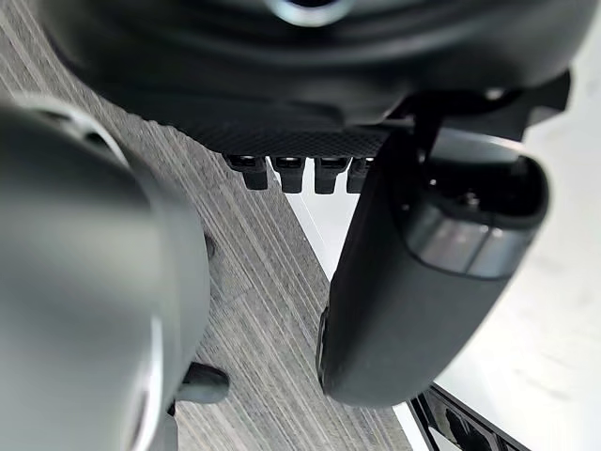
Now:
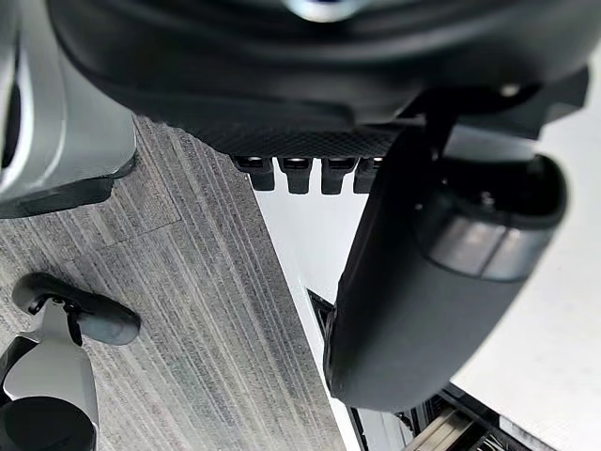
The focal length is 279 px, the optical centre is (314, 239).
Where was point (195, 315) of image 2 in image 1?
[273, 372]
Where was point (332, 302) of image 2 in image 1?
hidden
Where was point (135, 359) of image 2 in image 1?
[226, 419]
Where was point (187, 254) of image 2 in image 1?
[261, 317]
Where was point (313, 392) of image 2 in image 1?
[392, 437]
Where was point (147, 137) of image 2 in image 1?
[219, 220]
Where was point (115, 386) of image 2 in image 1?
[212, 445]
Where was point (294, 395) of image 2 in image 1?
[374, 441]
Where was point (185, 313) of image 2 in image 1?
[264, 371]
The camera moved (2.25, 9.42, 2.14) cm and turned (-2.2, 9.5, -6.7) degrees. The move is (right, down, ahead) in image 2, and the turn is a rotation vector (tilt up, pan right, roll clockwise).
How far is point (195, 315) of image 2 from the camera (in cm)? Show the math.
In image 1: (273, 372)
Lens distortion: small
Without the rotation = (273, 372) rotated by (2.2, -9.5, 6.7) degrees = (210, 356)
Shift in y = 356 − 315 = 41 px
Pixels from centre = 356 − 239 = 117 px
Depth = (focal length × move down − pixels from centre × move ahead) ÷ shift = (279 × 9.42 − 117 × 2.14) ÷ 41 = (2628.18 − 250.38) ÷ 41 = 2377.8 ÷ 41 = 58.0 cm
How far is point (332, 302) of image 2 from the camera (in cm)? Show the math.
In image 1: hidden, so can't triangulate
Estimated depth ≈ 47.0 cm
